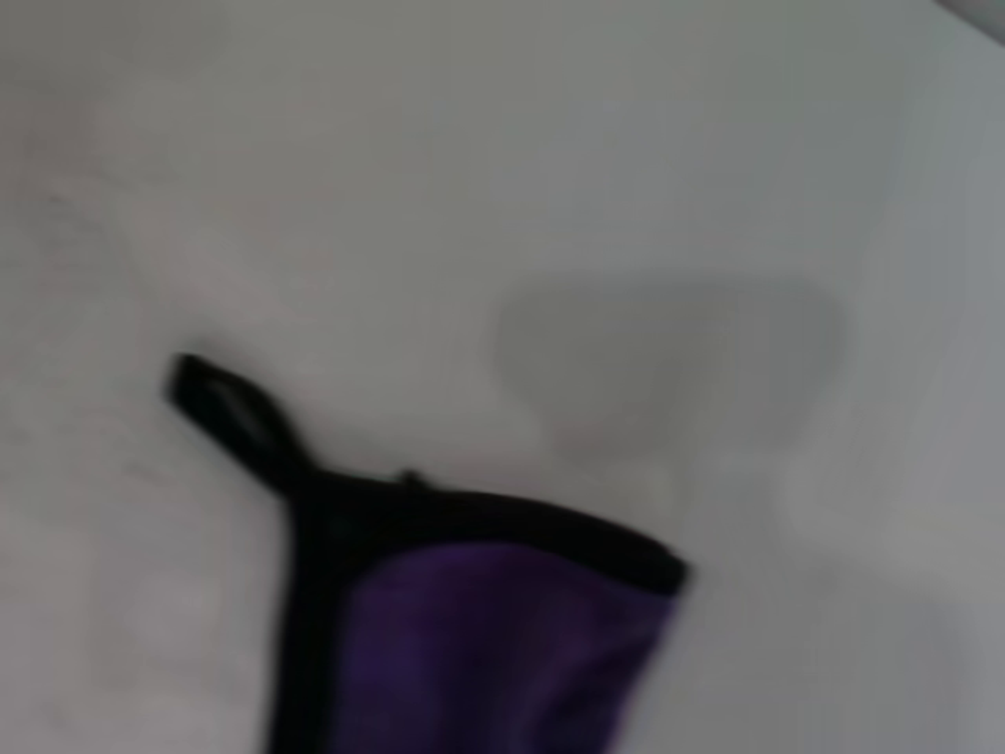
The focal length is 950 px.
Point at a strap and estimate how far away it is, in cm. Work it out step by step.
Pixel: (225, 404)
Endpoints: (176, 361), (310, 478)
Size in the image = √((310 − 176)² + (478 − 361)²) = 178 px
Physical size ≈ 5.0 cm
Distance from the camera = focal length × physical size ÷ size in the image = 950 × 5.0 ÷ 178 = 26.7 cm
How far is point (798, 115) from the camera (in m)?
0.349
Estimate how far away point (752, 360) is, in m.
0.331
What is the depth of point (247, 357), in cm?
27.4
